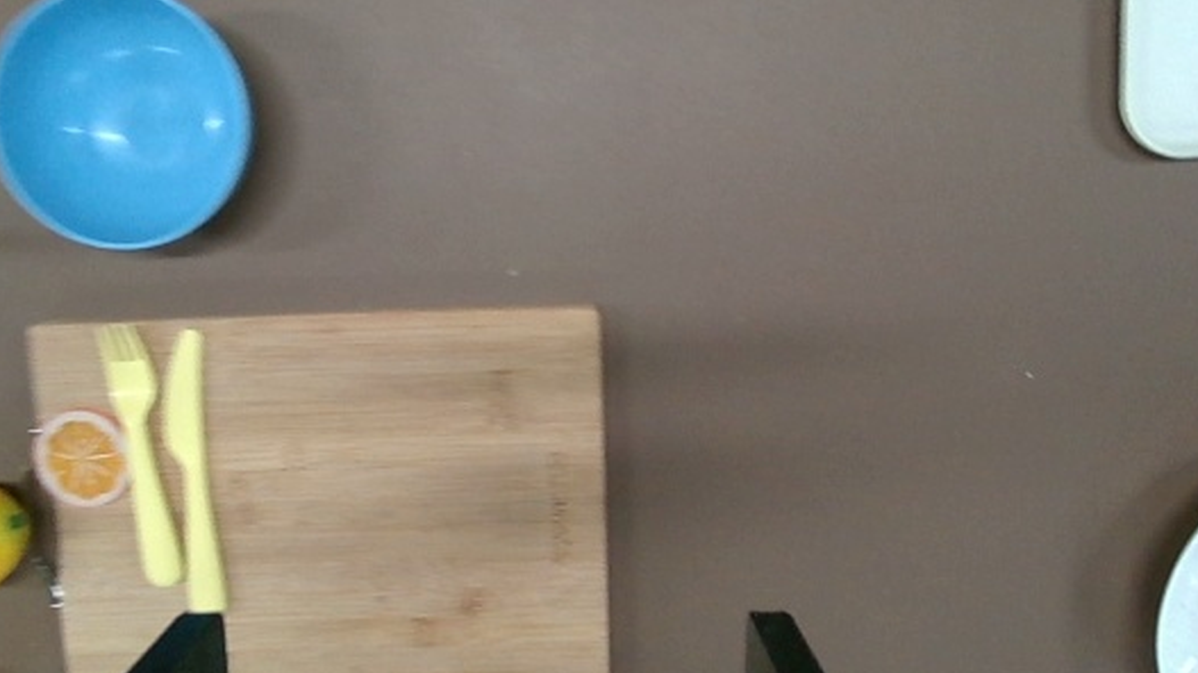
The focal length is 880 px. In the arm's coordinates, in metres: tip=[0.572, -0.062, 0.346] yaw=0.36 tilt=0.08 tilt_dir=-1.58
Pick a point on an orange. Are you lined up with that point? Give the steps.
Orange: pixel (78, 458)
Where the gripper would land: (543, 311)
Offset right in the image: about -0.270 m
Offset up in the image: about -0.079 m
Image right, in the arm's axes = (cos(yaw), sin(yaw)) = (cos(0.36), sin(0.36)) = (0.936, 0.352)
Image up, in the arm's axes = (-sin(yaw), cos(yaw)) = (-0.352, 0.936)
Move = offset right * image right + offset up * image up = -0.270 * (0.936, 0.352) + (-0.079) * (-0.352, 0.936) = (-0.225, -0.169) m
Goal = tip + move = (0.572, -0.062) + (-0.225, -0.169) = (0.347, -0.231) m
Distance to move = sqrt((-0.225)^2 + (-0.169)^2) = 0.281 m
Lined up (within 0.02 m)? 0.281 >= 0.02, so no
